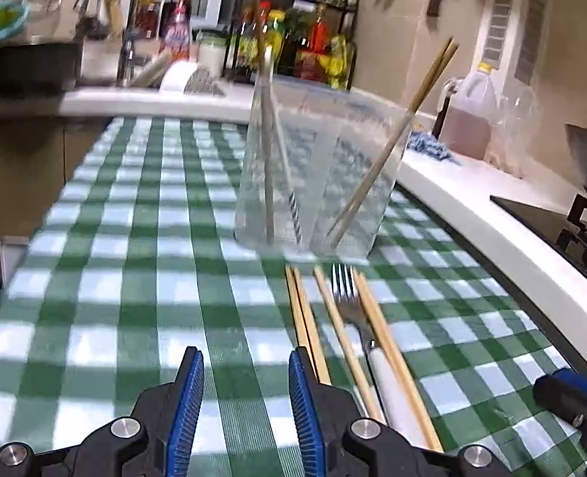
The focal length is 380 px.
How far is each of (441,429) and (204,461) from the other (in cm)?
14.7

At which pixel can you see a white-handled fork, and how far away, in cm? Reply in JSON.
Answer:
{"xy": [362, 330], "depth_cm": 26.9}

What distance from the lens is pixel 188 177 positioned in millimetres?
468

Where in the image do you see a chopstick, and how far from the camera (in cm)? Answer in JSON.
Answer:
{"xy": [396, 133], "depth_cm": 32.6}

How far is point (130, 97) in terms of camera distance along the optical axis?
0.668 meters

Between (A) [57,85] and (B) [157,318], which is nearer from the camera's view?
(B) [157,318]

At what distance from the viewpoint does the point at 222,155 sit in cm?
57.7

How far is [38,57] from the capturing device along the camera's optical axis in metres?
0.513

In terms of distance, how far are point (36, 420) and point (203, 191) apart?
1.074 feet

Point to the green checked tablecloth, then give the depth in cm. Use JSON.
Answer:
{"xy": [151, 293], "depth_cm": 25.6}

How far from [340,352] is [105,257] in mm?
198

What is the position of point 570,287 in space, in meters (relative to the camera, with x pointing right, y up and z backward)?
(0.294, -0.045, -0.316)

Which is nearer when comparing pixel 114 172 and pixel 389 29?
pixel 114 172

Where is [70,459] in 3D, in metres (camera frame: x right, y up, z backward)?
(-0.048, -0.048, -0.061)

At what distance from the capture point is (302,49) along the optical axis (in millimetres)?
1122

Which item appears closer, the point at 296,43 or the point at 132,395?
the point at 132,395

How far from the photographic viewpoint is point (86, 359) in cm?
18.8

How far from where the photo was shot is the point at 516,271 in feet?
1.215

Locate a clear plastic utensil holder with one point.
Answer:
(313, 176)

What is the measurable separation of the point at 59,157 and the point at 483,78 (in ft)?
3.299

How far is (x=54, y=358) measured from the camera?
180 mm
